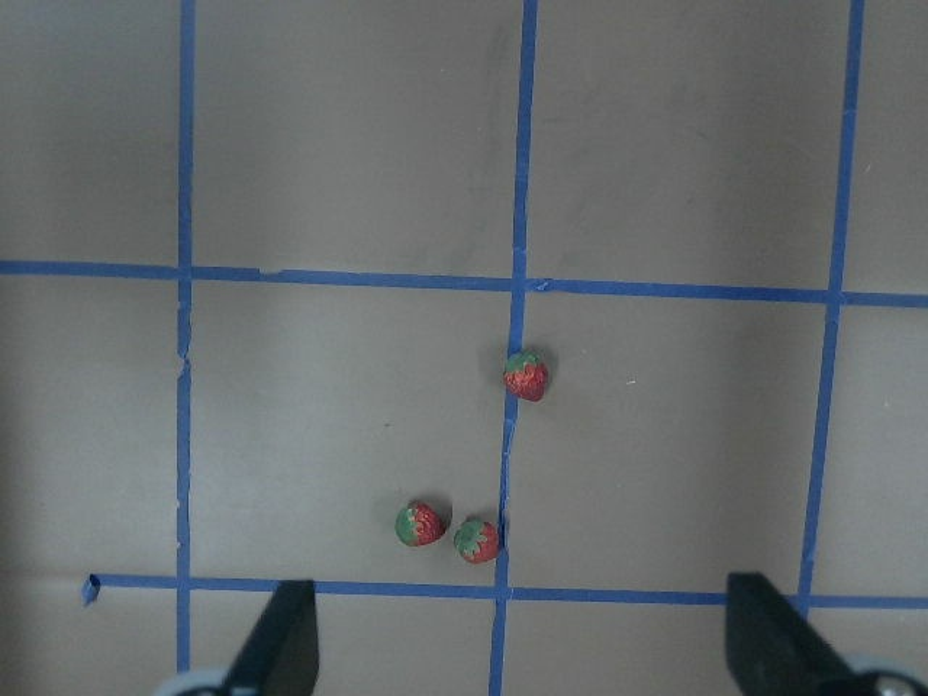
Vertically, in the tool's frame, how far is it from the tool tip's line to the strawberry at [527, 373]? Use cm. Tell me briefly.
Estimate: 0.9cm up.
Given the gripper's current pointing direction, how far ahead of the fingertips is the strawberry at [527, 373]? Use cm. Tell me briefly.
31.5cm forward.
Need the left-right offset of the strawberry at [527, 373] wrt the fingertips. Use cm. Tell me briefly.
Should be 2.7cm right.
